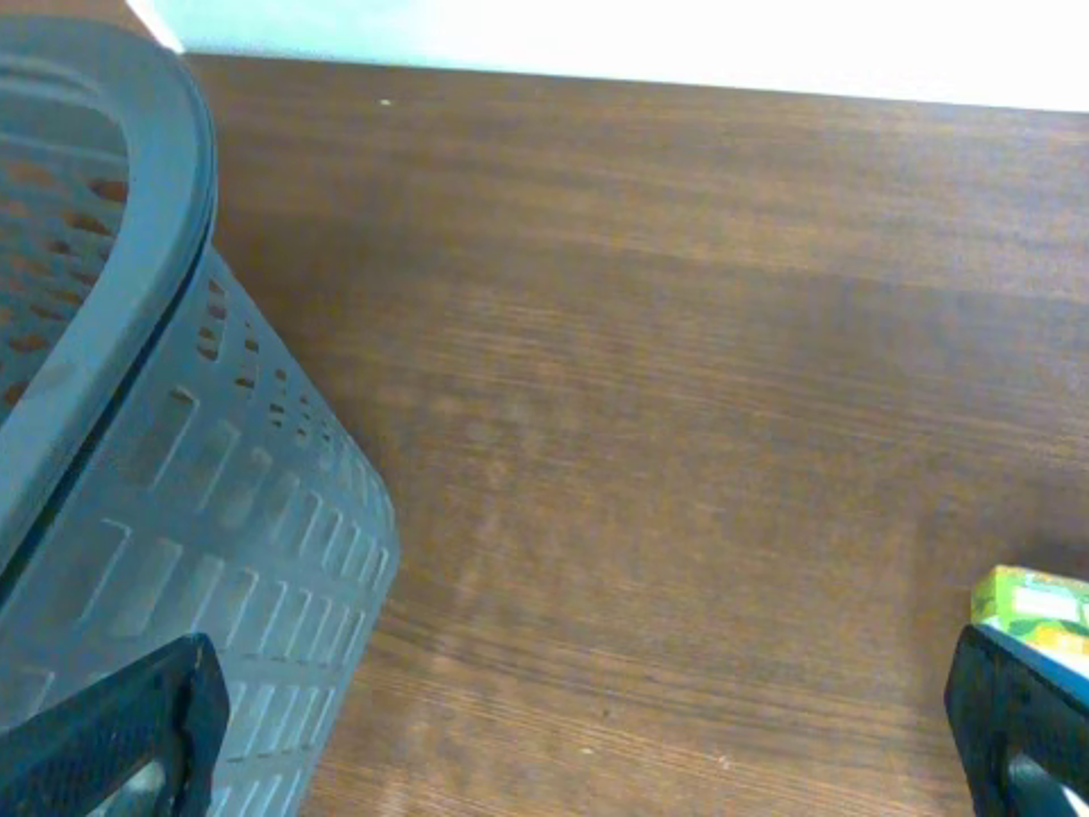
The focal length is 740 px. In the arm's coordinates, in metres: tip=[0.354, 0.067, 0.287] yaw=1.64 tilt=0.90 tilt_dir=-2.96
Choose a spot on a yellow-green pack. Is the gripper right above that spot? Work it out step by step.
Yellow-green pack: at (1067, 613)
Spot straight below the gripper: (668, 735)
Error right in the picture: about 0.177 m
Error up in the picture: about 0.048 m
Picture right, in the arm's axes = (cos(yaw), sin(yaw)) = (cos(1.64), sin(1.64)) = (-0.069, 0.998)
Picture up, in the arm's axes = (-sin(yaw), cos(yaw)) = (-0.998, -0.069)
Move = error right * picture right + error up * picture up = 0.177 * (-0.069, 0.998) + 0.048 * (-0.998, -0.069) = (-0.060, 0.173) m
Goal = tip + move = (0.354, 0.067) + (-0.060, 0.173) = (0.294, 0.240) m
Length of the move = sqrt((-0.060)^2 + 0.173^2) = 0.183 m
Lined up (within 0.02 m)? 0.183 >= 0.02, so no
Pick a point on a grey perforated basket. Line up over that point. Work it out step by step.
Grey perforated basket: at (128, 498)
Spot straight below the gripper: (668, 735)
Error right in the picture: about -0.119 m
Error up in the picture: about 0.044 m
Picture right, in the arm's axes = (cos(yaw), sin(yaw)) = (cos(1.64), sin(1.64)) = (-0.069, 0.998)
Picture up, in the arm's axes = (-sin(yaw), cos(yaw)) = (-0.998, -0.069)
Move = error right * picture right + error up * picture up = -0.119 * (-0.069, 0.998) + 0.044 * (-0.998, -0.069) = (-0.036, -0.122) m
Goal = tip + move = (0.354, 0.067) + (-0.036, -0.122) = (0.318, -0.055) m
Length of the move = sqrt((-0.036)^2 + (-0.122)^2) = 0.127 m
Already lined up (within 0.02 m)? 0.127 >= 0.02, so no
